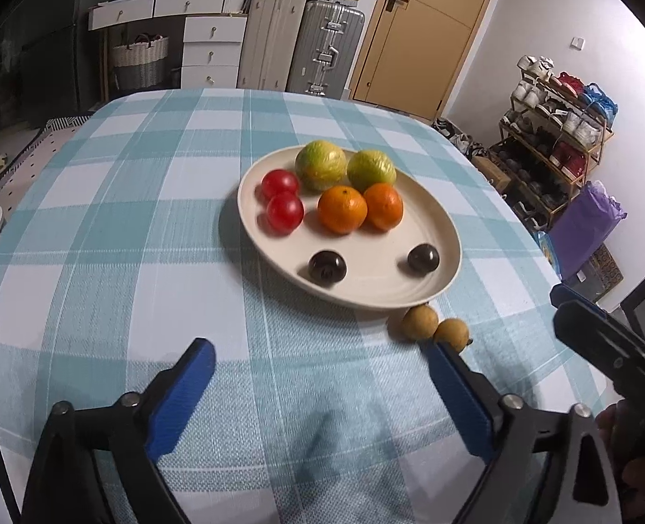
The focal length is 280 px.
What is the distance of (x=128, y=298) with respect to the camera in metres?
0.15

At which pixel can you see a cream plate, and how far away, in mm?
(439, 233), 257 mm

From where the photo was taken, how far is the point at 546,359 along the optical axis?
0.20m

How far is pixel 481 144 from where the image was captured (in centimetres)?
169.1

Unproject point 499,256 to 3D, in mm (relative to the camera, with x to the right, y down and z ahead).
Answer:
(211, -6, 287)

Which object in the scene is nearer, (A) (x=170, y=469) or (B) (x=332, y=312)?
(A) (x=170, y=469)

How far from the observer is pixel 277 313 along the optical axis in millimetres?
178

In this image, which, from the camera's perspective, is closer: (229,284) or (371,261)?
(229,284)

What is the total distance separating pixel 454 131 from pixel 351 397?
7.947 ft

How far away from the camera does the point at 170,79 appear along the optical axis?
4.144 ft

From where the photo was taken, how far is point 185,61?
3.717 ft

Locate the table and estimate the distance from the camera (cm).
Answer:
[102, 251], 16.8 cm

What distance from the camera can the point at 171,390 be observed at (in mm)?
69

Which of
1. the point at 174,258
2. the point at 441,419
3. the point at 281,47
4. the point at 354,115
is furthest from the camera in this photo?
the point at 281,47

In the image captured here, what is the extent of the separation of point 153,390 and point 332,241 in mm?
180

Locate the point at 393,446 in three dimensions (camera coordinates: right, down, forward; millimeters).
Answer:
(42, 109, 135)

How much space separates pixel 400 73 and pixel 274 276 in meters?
2.37

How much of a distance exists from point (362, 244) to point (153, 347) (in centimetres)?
17.6

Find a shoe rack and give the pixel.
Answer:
(552, 147)

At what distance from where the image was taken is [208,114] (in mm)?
344
